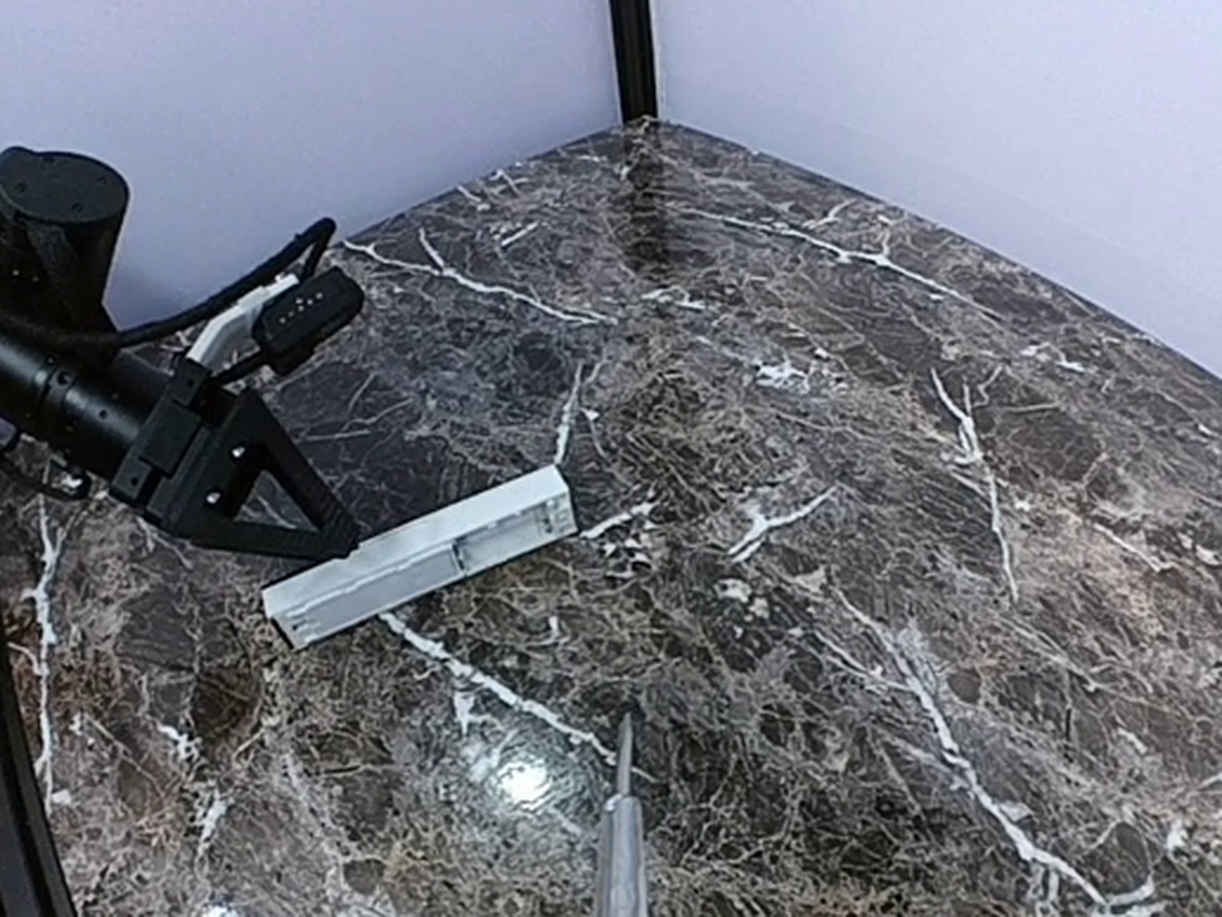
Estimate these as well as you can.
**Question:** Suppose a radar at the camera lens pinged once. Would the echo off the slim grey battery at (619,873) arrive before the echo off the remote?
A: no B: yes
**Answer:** B

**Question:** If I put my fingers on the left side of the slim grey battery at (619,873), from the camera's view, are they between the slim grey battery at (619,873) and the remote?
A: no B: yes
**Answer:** B

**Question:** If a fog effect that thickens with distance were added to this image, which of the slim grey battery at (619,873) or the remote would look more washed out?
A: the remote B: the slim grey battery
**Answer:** A

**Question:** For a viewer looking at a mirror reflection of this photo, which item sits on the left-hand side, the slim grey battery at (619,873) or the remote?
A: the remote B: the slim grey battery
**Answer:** B

